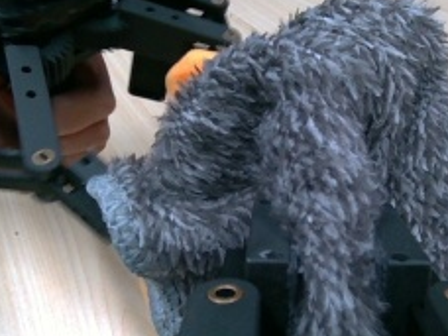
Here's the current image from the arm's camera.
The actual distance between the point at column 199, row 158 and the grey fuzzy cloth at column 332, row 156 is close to 0.036 m.
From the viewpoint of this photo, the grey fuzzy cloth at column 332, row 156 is 0.081 m away.
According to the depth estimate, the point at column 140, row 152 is 0.309 m from the camera.
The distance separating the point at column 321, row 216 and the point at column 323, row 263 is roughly 0.009 m.
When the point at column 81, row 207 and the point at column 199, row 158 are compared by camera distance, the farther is the point at column 81, row 207.
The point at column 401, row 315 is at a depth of 0.071 m.
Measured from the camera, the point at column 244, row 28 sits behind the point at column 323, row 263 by 0.375 m.
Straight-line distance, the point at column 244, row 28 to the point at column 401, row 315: 0.414 m.
